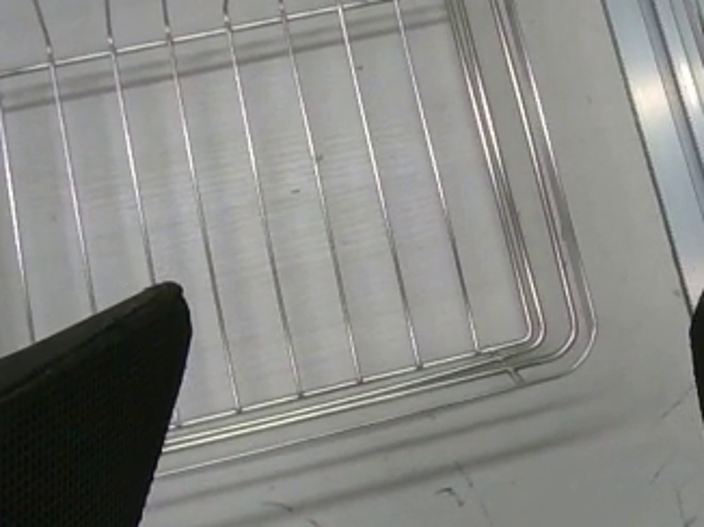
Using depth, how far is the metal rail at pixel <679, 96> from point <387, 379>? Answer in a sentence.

The direct distance between the metal rail at pixel <679, 96> and point <387, 379> works out to 23.2 centimeters.

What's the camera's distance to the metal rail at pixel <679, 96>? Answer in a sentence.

The metal rail at pixel <679, 96> appears at a camera distance of 46.7 centimeters.

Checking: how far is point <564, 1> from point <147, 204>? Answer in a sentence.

A straight line from point <564, 1> to point <147, 204> would be 25.6 centimeters long.

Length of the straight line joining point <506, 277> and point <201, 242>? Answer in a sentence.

The distance of point <506, 277> from point <201, 242> is about 16.1 centimeters.

